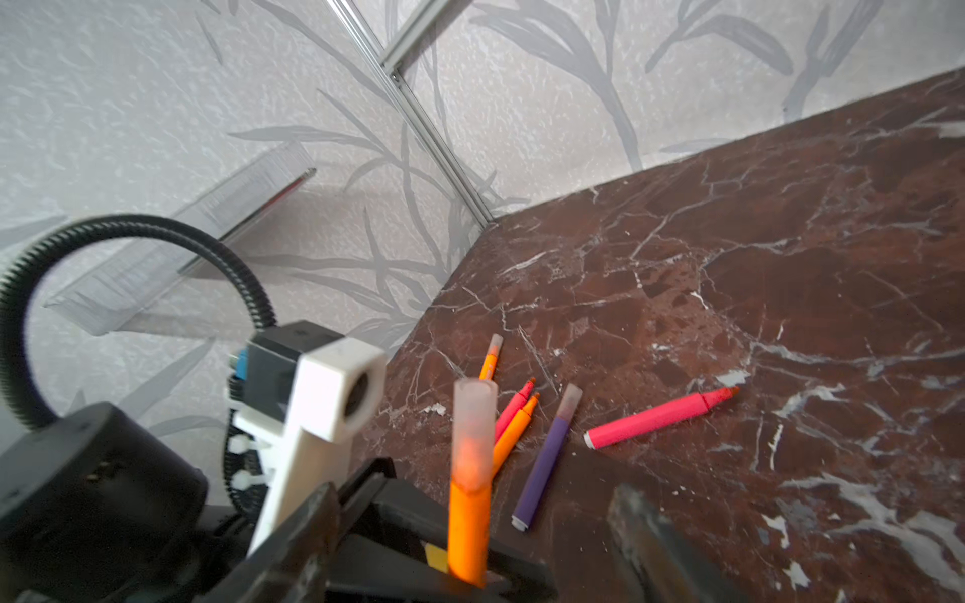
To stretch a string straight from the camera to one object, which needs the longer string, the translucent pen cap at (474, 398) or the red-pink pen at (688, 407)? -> the red-pink pen
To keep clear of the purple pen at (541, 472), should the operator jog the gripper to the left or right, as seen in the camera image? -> left
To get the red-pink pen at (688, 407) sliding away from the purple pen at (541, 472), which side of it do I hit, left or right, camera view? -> left
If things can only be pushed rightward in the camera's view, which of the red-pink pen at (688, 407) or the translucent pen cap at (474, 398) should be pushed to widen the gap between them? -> the red-pink pen
